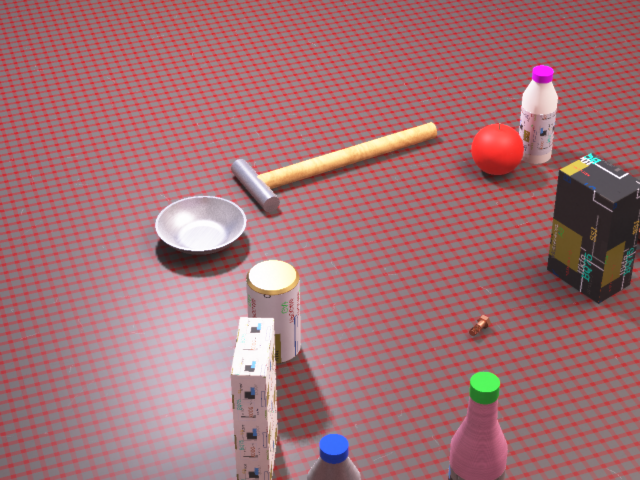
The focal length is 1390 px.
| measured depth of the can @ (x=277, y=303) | 1.70 metres |
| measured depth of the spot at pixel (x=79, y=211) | 2.03 metres |
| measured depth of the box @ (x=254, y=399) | 1.51 metres |
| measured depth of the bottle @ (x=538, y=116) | 2.07 metres |
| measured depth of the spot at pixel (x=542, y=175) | 2.09 metres |
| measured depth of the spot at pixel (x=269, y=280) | 1.71 metres |
